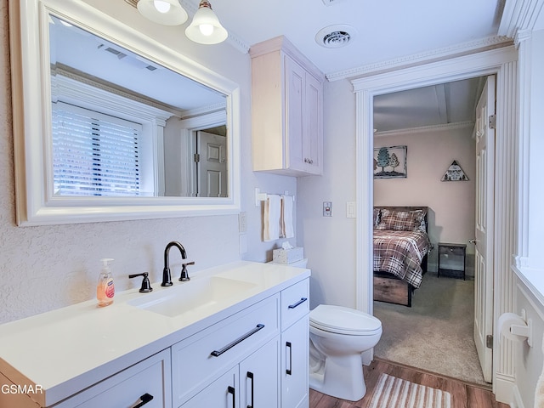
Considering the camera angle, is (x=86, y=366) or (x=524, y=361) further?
(x=524, y=361)

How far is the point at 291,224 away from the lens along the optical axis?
235 cm

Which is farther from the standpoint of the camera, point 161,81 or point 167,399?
point 161,81

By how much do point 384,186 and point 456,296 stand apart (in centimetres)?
224

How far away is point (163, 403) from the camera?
2.78 feet

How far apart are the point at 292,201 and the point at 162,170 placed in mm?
1212

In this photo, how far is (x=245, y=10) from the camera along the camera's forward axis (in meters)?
1.57

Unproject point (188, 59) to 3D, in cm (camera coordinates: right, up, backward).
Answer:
(-43, 74, -154)

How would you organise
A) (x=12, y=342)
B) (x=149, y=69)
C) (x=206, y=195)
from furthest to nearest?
(x=206, y=195) → (x=149, y=69) → (x=12, y=342)

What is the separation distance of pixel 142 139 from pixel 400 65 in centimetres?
184

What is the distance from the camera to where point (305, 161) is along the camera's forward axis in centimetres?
211

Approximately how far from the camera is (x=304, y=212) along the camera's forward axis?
2.54 m

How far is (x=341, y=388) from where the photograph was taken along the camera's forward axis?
6.27 ft

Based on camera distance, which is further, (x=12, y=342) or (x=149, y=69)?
(x=149, y=69)

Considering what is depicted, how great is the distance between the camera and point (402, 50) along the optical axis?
2.02 metres

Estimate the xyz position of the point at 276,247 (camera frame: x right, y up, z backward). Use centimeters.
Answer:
(4, -33, -226)

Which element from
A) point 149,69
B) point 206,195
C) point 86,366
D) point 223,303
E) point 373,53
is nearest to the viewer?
point 86,366

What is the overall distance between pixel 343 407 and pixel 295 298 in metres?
0.87

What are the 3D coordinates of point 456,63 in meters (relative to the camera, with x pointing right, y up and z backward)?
(1.22, 0.93, -1.99)

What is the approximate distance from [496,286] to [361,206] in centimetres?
97

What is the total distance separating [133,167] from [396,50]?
1.82 m

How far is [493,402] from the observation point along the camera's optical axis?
1.83m

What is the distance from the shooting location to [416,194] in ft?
16.8
